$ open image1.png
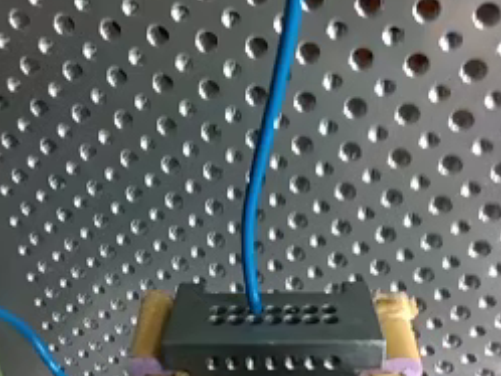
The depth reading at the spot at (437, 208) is 257 millimetres.
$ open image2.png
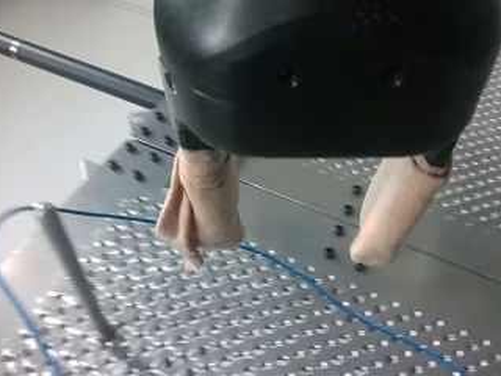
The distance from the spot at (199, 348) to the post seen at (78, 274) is 118 millimetres.
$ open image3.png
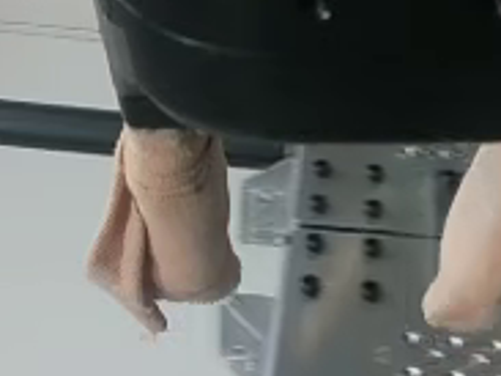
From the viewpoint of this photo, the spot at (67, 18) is 1759 millimetres away.
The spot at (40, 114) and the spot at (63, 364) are 709 millimetres apart.
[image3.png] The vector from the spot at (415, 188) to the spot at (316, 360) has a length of 134 millimetres.
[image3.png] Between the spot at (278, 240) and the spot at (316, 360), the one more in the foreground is the spot at (316, 360).
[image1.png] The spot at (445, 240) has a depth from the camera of 262 millimetres.
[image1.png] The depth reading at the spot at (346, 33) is 224 millimetres.
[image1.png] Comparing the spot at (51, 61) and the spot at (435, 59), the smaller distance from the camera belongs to the spot at (435, 59).
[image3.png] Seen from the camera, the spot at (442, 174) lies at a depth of 465 millimetres.
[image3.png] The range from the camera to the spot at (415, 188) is 464 millimetres.
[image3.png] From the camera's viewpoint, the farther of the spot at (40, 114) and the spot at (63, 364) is the spot at (63, 364).
